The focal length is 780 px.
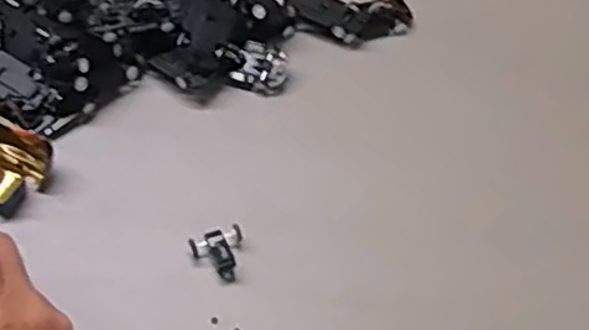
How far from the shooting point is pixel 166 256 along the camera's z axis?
464 mm

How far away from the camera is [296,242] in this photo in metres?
0.47

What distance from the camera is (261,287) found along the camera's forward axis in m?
0.46

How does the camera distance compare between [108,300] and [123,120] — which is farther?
[123,120]

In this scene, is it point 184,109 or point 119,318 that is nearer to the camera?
point 119,318

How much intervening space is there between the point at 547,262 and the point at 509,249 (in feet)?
0.08

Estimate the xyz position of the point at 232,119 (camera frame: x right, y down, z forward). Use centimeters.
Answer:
(-4.2, -3.1, 52.7)

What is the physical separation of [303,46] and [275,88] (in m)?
0.04

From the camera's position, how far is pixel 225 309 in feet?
1.46

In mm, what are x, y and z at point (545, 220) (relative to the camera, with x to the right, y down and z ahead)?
(155, 35, 499)

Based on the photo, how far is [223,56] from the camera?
523mm

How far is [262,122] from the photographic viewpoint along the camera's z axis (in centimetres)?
52.3

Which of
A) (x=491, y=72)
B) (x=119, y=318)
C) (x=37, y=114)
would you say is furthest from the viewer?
(x=491, y=72)

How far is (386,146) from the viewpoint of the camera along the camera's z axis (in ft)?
1.69

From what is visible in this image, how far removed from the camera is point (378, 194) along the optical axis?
496 mm

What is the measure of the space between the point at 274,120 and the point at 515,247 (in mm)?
172

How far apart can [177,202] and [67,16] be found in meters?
0.16

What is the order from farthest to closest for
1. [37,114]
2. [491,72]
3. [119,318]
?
[491,72] → [37,114] → [119,318]

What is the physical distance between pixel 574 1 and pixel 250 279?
36.4cm

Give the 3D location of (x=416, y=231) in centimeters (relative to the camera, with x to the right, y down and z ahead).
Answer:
(7.4, 4.1, 48.3)

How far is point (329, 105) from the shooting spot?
0.53m

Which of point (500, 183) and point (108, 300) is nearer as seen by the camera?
point (108, 300)

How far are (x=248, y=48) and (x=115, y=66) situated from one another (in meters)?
0.09
